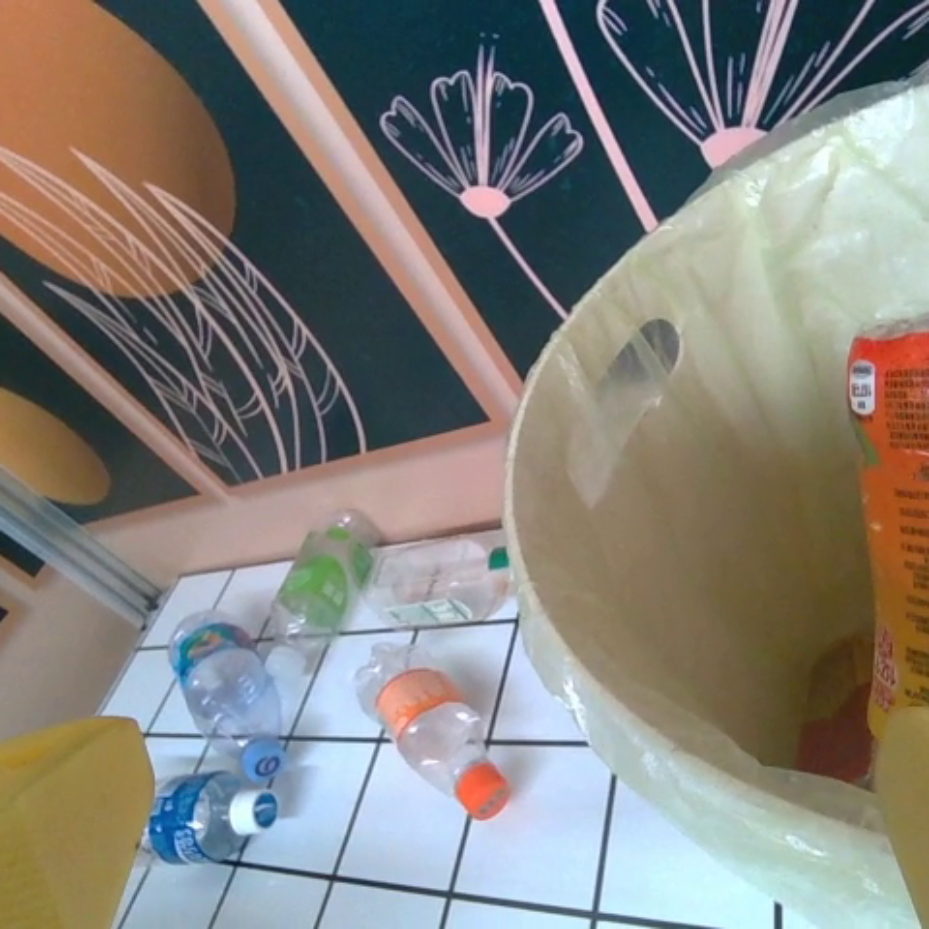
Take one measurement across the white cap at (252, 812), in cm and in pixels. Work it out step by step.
True size ≈ 3.4 cm
Endpoints: (229, 812), (277, 812)
Size in the image = 277 - 229 = 48 px
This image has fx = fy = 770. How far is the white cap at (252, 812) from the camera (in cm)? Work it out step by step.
Distance = focal length × true size / size in the image = 770 × 3.4 / 48 = 54.5 cm
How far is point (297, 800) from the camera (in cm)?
59.1
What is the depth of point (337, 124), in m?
0.445
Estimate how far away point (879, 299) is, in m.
0.308
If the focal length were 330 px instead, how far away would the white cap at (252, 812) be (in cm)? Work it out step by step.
Distance = focal length × true size / size in the image = 330 × 3.4 / 48 = 23.4 cm
